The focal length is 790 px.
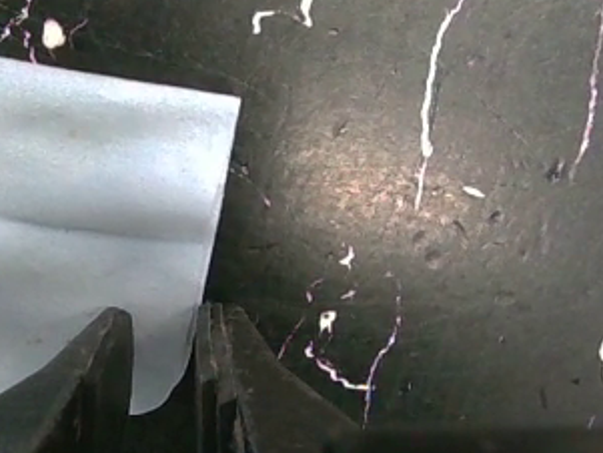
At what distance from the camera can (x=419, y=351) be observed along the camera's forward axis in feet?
0.521

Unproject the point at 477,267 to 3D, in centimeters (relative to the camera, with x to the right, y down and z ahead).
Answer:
(3.3, 0.8, 15.4)

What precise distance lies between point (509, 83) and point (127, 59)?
0.218 ft

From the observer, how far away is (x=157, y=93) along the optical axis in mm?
134

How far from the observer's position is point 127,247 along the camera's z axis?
5.63 inches

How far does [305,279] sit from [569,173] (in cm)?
5.2

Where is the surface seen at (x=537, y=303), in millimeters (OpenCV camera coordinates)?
(45, 15, 158)

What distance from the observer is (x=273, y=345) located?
155 mm

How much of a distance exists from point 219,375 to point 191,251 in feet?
0.143

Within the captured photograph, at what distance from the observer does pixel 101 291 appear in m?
0.145

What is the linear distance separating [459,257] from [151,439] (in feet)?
0.235

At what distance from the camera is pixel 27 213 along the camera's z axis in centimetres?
13.8

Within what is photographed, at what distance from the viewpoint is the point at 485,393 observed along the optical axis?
0.538 feet

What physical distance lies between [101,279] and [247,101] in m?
0.043

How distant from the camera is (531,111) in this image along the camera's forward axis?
0.144 metres

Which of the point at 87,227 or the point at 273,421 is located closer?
the point at 273,421

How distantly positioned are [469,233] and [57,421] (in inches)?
3.57

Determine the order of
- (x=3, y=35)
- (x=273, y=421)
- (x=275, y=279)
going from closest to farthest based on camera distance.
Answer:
(x=273, y=421) < (x=3, y=35) < (x=275, y=279)

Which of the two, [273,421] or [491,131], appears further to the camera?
[491,131]

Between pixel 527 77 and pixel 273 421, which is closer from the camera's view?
pixel 273 421

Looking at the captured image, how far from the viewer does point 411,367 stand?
160mm

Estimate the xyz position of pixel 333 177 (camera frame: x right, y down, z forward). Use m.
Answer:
(0.005, -0.009, 0.144)

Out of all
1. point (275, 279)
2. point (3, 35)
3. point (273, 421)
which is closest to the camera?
point (273, 421)
